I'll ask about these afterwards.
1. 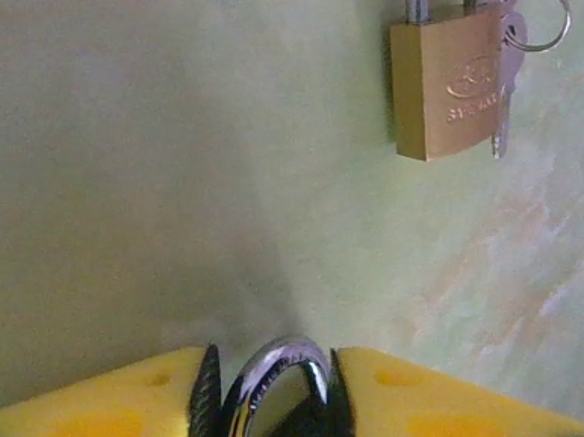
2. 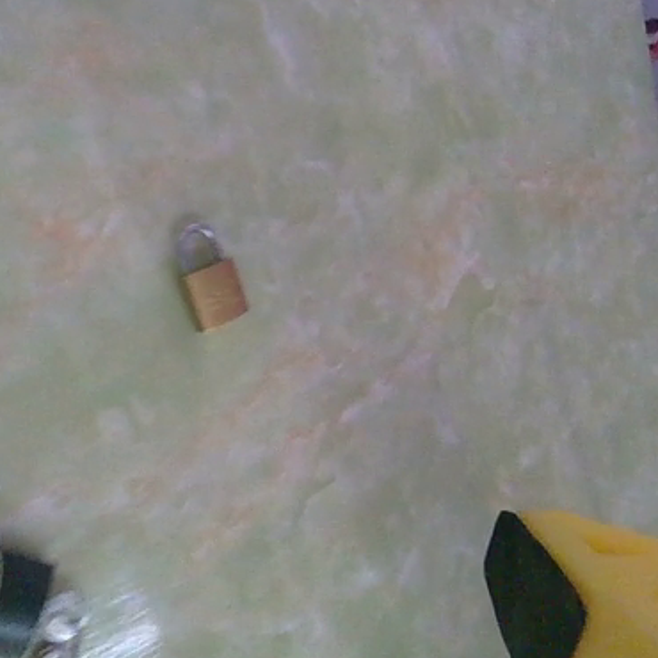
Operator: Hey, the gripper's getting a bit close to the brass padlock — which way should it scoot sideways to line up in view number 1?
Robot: Right.
